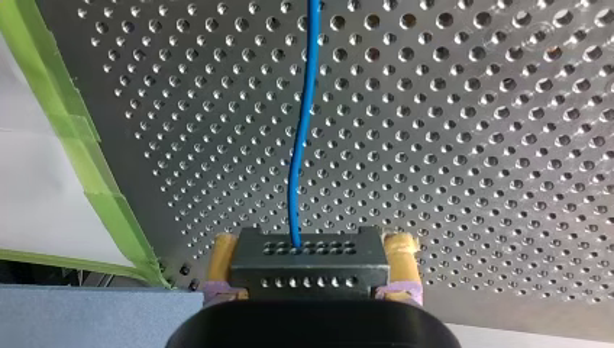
closer to camera: the black connector @ column 309, row 270 or the surface at column 372, row 141?
=> the black connector @ column 309, row 270
Can you tell how far the surface at column 193, row 183 is from the camera? I need it in m. No need to be exact.
=> approximately 0.39 metres
I'd like the distance from the camera to the surface at column 96, row 38. I need it in m. No need to be exact.
=> approximately 0.30 metres
For my depth test, please say which of the surface at column 217, row 108 and the surface at column 196, row 206 is the farther object.
=> the surface at column 196, row 206
Is the surface at column 411, row 164 more than 0.23 metres from where the picture was taken? Write 1 for yes and 0 for no.
=> 1
